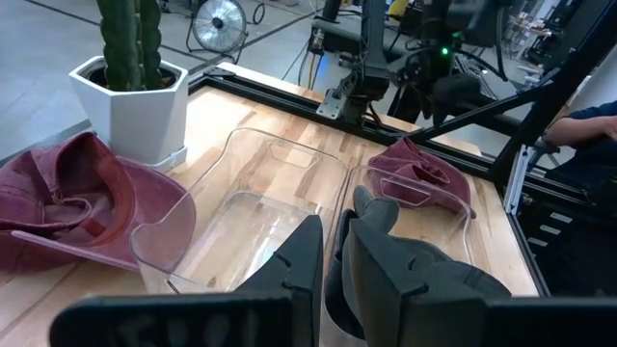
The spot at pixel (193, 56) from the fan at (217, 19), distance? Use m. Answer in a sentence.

The distance from the spot at pixel (193, 56) to the fan at (217, 19) is 0.41 metres.

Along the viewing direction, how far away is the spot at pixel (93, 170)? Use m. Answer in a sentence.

The distance from the camera to the spot at pixel (93, 170) comes out to 0.42 metres.

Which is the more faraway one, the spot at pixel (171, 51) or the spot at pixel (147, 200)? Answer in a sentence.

Of the spot at pixel (171, 51) and the spot at pixel (147, 200), the camera is farther from the spot at pixel (171, 51).

